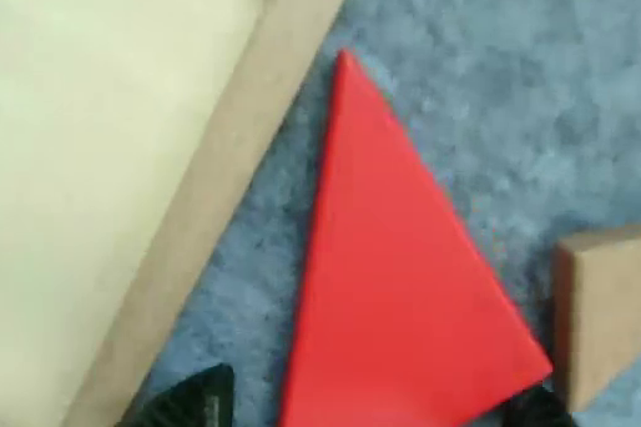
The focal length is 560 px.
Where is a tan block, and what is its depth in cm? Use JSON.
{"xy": [602, 311], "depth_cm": 9.9}
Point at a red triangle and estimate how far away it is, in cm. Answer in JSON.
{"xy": [390, 311], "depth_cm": 10.1}
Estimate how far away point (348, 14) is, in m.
0.092
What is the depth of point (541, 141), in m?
0.098
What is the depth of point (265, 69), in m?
0.086
